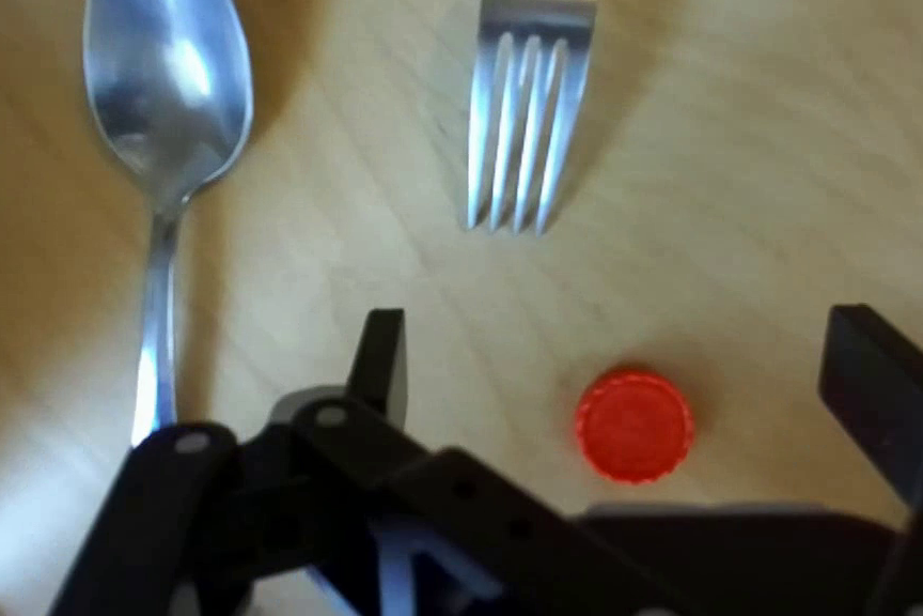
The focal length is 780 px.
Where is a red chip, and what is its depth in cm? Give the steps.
Position in the image: (635, 425)
Edge pixels: (591, 383), (676, 468)
Apparent size = √((676 − 591)² + (468 − 383)²) = 120 px
Real size ≈ 3.4 cm
Depth = focal length × real size / apparent size = 780 × 3.4 / 120 = 22.1 cm
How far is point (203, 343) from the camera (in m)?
0.221
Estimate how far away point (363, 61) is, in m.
0.209
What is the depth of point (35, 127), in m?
0.214
